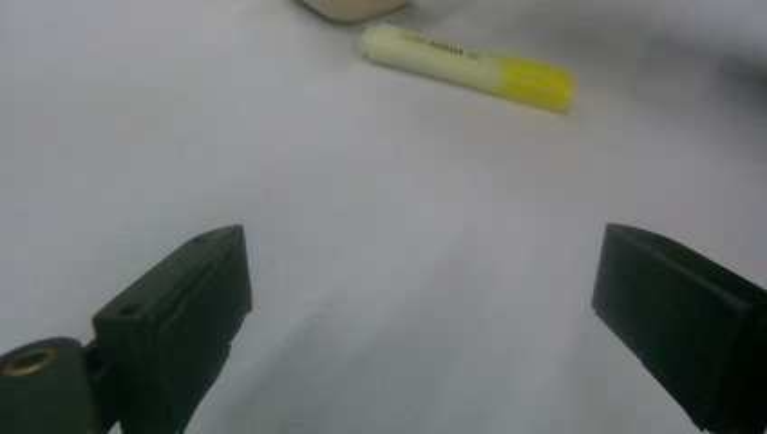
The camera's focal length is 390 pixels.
Q1. So how far away from us is the yellow highlighter in this picture, in millimetres?
A1. The yellow highlighter is at a depth of 211 millimeters.

Q2. Before I do anything, I need to know how wide the yellow highlighter is. In millimetres, please.
A2. The yellow highlighter is approximately 19 millimeters in width.

Q3. Can you estimate how long the yellow highlighter is, in millimetres?
A3. The physical length of the yellow highlighter comes to roughly 119 millimeters.

